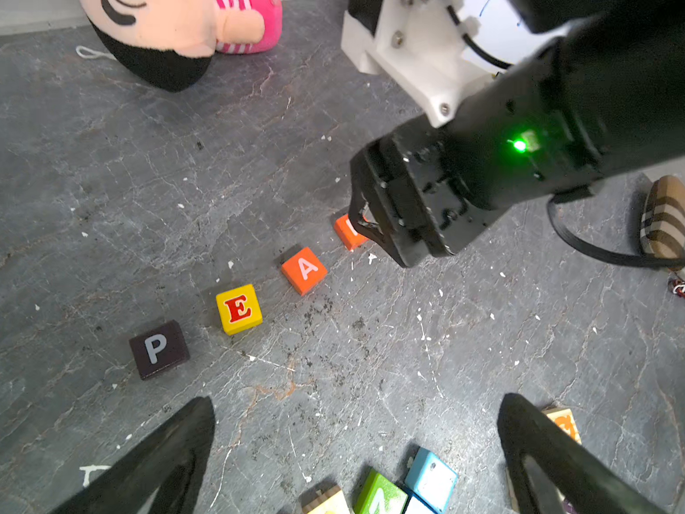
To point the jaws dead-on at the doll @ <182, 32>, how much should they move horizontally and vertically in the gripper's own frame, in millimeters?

Left: 154 mm; up: 130 mm

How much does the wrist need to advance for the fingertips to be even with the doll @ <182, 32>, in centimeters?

25.0 cm

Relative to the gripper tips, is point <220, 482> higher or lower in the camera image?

Lower

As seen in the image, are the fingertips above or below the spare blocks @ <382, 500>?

Above

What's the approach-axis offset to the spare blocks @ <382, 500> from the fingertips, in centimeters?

5.3 cm

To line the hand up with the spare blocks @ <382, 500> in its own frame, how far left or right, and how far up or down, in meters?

Right: 0.019 m; down: 0.163 m

